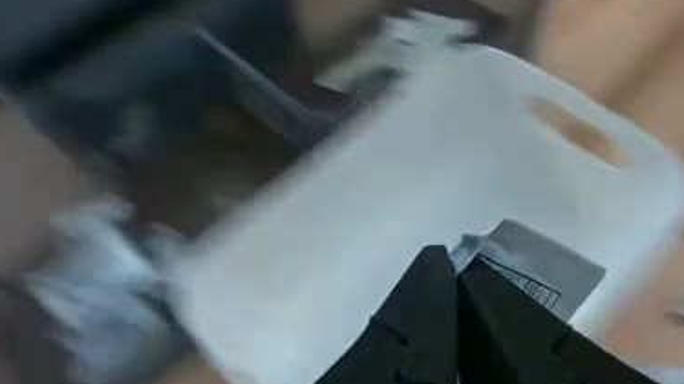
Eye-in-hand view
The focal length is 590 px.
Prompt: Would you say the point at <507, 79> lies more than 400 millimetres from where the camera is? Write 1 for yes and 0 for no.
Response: 0

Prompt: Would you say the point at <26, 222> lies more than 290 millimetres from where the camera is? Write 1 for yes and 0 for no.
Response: 1

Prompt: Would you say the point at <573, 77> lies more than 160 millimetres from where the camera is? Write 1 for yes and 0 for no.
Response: 1

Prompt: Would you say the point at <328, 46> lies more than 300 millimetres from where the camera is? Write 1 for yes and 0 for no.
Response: 1

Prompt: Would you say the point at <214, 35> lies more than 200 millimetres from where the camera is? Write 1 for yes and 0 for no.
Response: 1

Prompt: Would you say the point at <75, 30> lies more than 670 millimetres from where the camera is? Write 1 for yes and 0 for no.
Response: 0

